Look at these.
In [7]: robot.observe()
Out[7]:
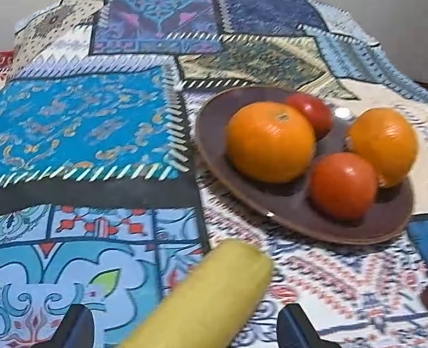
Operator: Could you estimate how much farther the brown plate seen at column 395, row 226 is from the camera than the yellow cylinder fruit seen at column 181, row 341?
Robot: around 9.9 centimetres
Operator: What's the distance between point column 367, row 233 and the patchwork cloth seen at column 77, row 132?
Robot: around 24.3 centimetres
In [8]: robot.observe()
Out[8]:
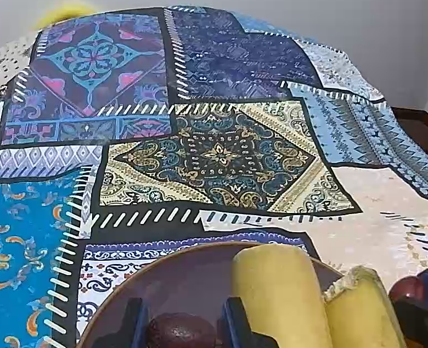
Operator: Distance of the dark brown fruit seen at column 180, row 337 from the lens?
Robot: around 10.2 centimetres
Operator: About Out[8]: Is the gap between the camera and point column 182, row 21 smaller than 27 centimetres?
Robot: no
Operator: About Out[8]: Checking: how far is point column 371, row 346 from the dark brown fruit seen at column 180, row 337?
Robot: around 7.1 centimetres
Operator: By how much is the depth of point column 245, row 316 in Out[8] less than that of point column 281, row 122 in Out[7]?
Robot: 12.6 centimetres
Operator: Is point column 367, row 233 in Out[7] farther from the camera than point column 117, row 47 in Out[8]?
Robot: no
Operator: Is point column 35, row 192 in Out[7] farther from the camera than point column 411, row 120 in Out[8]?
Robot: no
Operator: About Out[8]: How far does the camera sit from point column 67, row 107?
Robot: around 36.4 centimetres
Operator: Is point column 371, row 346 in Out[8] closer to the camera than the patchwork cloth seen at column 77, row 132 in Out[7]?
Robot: yes
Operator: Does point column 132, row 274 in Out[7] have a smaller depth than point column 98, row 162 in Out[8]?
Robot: yes
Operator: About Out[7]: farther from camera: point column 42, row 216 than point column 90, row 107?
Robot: no
